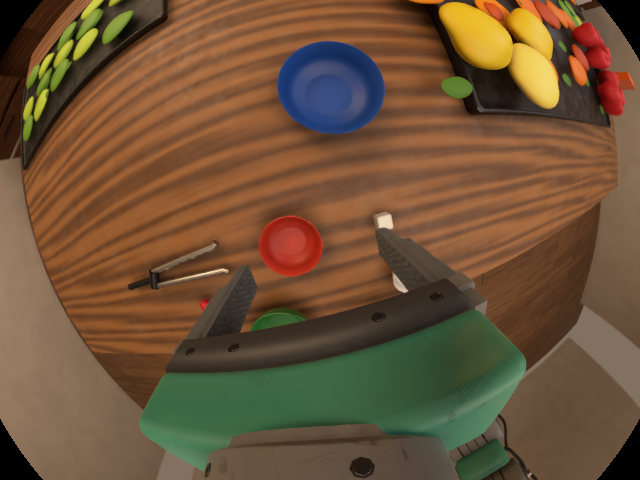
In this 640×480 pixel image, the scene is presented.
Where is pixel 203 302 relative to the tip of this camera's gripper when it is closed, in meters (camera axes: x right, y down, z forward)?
(-0.262, 0.126, 0.261)

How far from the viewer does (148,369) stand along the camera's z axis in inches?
61.86

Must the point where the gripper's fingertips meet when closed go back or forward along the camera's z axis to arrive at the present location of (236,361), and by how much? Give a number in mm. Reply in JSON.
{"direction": "back", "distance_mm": 125}

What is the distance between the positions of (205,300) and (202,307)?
0.060 feet

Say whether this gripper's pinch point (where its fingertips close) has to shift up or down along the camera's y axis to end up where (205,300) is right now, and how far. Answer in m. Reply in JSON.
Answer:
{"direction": "down", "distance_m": 0.123}

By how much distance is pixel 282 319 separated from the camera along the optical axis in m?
0.487

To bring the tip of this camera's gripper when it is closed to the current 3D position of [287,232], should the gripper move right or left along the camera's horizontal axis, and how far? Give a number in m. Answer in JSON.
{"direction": "left", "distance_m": 0.058}

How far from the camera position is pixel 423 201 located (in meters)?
0.430

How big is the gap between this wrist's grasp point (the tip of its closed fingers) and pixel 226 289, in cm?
7.6

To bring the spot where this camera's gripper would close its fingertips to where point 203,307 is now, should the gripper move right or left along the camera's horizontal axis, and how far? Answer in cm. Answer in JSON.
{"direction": "left", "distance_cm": 26.2}

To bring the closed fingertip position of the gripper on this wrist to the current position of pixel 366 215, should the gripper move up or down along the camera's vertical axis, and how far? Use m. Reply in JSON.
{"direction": "up", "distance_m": 0.066}

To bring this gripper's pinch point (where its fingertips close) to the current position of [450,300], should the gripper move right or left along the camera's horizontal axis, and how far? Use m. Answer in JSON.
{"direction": "right", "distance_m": 0.047}

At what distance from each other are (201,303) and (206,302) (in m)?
0.013

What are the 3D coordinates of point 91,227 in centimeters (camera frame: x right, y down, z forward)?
(-65.3, -3.6, 38.8)

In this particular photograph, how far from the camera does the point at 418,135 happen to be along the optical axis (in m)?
0.387

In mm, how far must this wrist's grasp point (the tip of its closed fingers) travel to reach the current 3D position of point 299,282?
295

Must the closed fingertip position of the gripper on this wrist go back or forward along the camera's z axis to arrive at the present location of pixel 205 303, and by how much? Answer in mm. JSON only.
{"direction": "forward", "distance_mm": 261}

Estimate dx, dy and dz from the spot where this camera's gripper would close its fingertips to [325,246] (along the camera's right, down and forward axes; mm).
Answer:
(16, -4, 262)

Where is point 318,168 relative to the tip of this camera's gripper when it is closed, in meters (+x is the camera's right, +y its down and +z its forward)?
(0.002, -0.151, 0.214)
